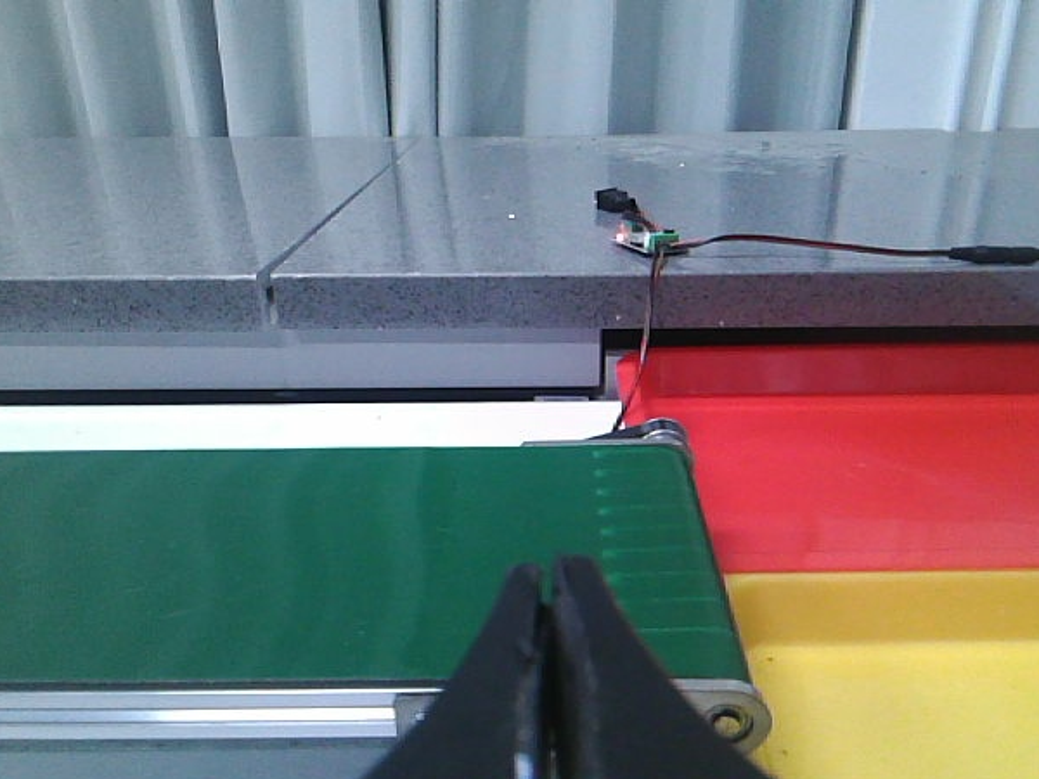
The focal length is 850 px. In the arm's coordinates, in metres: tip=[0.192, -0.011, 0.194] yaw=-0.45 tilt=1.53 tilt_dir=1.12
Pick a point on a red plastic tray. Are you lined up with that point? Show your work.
Red plastic tray: pixel (849, 457)
Where the gripper would land if it went straight down: below the image
Offset right in the image ≈ 0.178 m
Offset up in the image ≈ 0.372 m
Image right, in the arm's axes = (cos(yaw), sin(yaw)) = (cos(-0.45), sin(-0.45)) = (0.900, -0.435)
Image up, in the arm's axes = (-sin(yaw), cos(yaw)) = (0.435, 0.900)
Move = offset right * image right + offset up * image up = 0.178 * (0.900, -0.435) + 0.372 * (0.435, 0.900) = (0.322, 0.257) m
Goal = tip + move = (0.192, -0.011) + (0.322, 0.257) = (0.514, 0.246) m
Length of the move = sqrt(0.322^2 + 0.257^2) = 0.412 m
Lined up (within 0.02 m)? 0.412 >= 0.02, so no
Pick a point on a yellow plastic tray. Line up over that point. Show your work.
Yellow plastic tray: pixel (934, 696)
Where the gripper would land if it went straight down: below the image
Offset right in the image ≈ 0.150 m
Offset up in the image ≈ 0.177 m
Image right, in the arm's axes = (cos(yaw), sin(yaw)) = (cos(-0.45), sin(-0.45)) = (0.900, -0.435)
Image up, in the arm's axes = (-sin(yaw), cos(yaw)) = (0.435, 0.900)
Move = offset right * image right + offset up * image up = 0.150 * (0.900, -0.435) + 0.177 * (0.435, 0.900) = (0.212, 0.094) m
Goal = tip + move = (0.192, -0.011) + (0.212, 0.094) = (0.404, 0.083) m
Length of the move = sqrt(0.212^2 + 0.094^2) = 0.232 m
Lined up to begin with (within 0.02 m)? 0.232 >= 0.02, so no
